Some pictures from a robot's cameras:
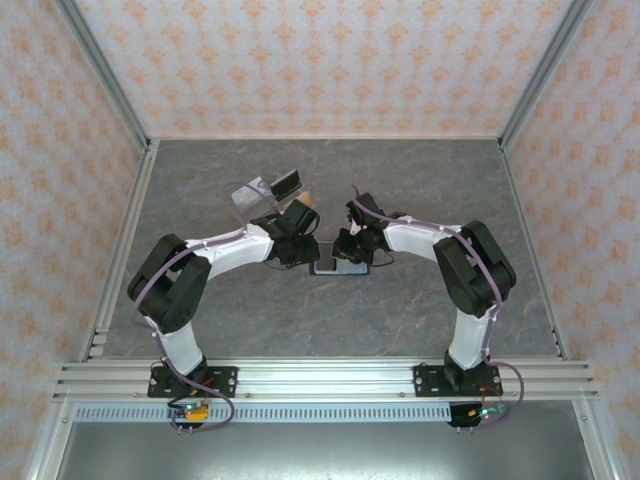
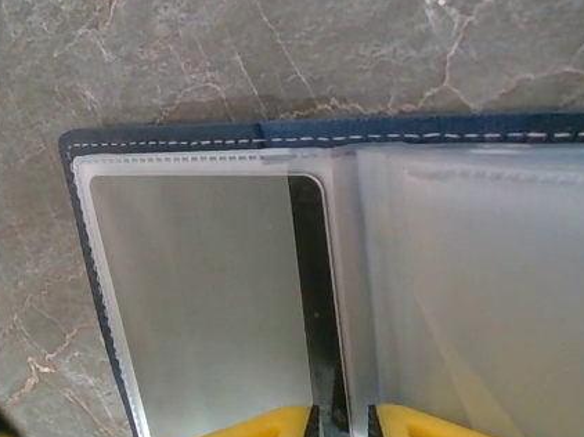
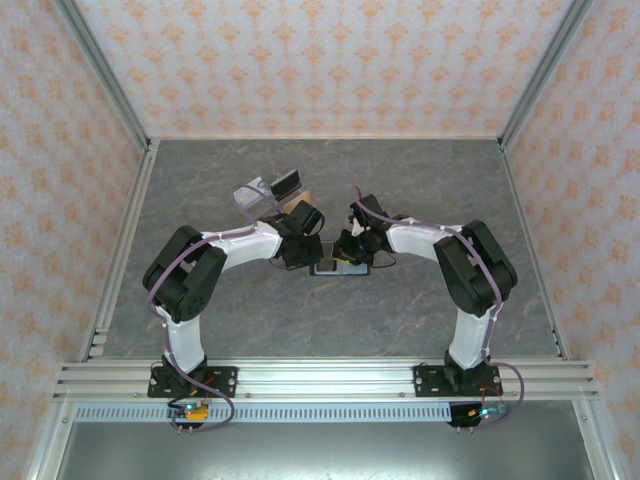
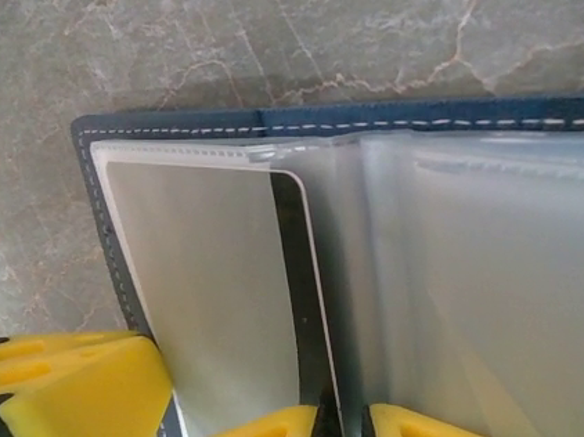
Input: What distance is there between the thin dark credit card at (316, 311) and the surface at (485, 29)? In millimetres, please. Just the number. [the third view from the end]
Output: 52
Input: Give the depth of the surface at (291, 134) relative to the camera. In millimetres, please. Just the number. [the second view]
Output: 91
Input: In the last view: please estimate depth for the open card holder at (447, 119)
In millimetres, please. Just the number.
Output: 71
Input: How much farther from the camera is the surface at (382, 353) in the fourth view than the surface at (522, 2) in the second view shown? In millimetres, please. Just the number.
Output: 22
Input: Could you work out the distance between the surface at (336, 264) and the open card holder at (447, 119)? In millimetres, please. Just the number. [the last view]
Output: 29
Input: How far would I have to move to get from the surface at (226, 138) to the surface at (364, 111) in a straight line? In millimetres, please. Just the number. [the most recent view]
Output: 30
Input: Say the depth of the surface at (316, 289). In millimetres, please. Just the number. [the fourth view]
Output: 90
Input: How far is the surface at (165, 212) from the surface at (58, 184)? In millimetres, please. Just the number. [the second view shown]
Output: 48
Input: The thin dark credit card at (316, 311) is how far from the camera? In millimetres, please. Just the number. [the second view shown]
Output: 94
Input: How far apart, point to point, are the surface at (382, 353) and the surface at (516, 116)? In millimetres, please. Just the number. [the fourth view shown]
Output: 44
